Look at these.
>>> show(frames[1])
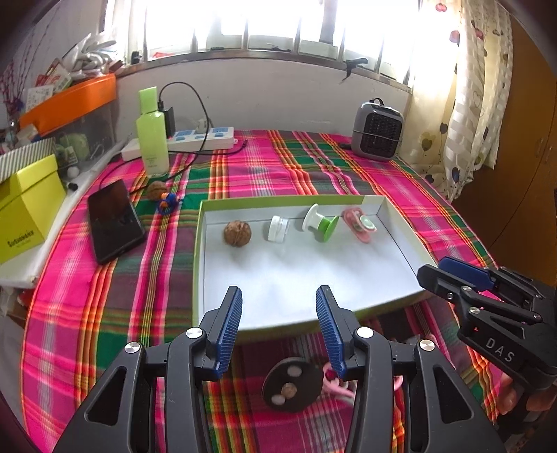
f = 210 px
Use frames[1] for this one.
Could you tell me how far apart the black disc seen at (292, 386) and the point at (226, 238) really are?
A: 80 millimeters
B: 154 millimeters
B
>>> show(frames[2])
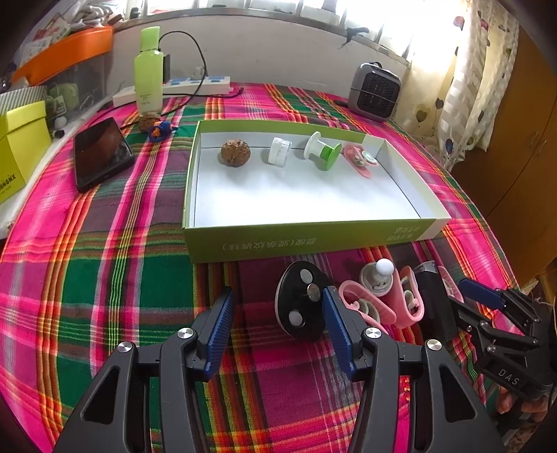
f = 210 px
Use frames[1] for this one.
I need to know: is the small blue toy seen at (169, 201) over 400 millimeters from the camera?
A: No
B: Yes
A
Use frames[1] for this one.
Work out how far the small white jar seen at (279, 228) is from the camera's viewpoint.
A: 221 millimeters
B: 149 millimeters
A
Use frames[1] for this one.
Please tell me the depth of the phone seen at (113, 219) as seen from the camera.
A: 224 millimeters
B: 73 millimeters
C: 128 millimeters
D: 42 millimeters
A
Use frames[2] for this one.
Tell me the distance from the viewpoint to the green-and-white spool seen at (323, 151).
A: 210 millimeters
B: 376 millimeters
A
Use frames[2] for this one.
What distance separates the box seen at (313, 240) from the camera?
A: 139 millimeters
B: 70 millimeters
A
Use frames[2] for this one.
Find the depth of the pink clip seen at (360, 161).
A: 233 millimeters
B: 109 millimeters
A
